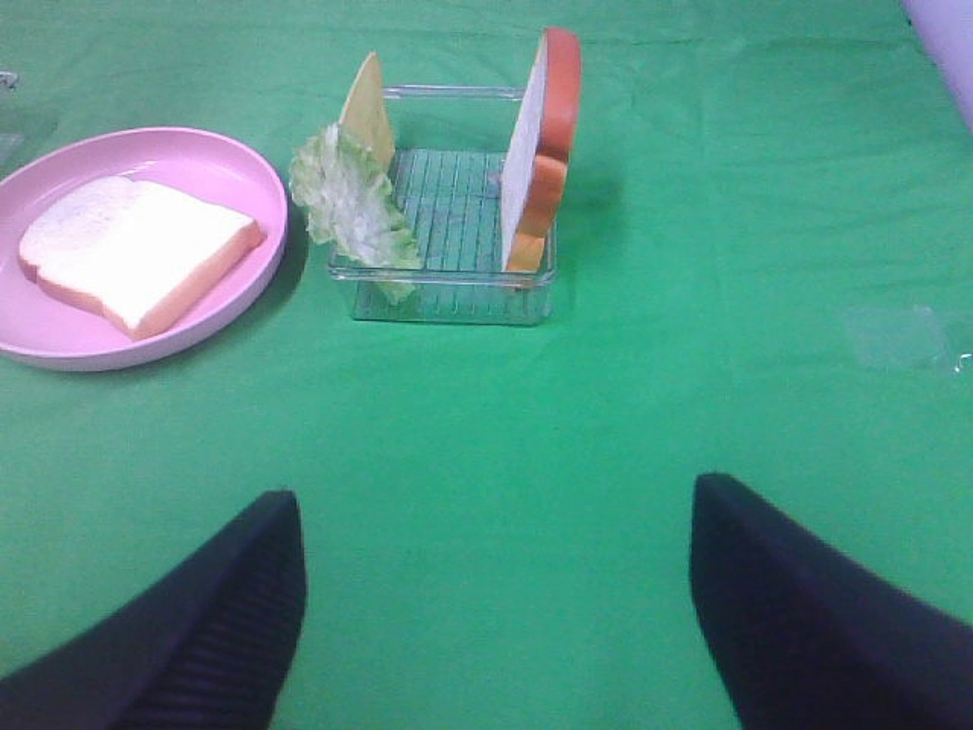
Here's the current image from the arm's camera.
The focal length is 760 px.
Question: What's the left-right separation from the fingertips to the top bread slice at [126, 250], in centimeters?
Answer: Left 21.5 cm

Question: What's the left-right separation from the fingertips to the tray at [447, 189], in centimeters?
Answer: Left 1.9 cm

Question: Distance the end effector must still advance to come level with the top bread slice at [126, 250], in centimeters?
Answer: 36.5 cm

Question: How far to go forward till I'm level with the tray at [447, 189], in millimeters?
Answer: 447 mm

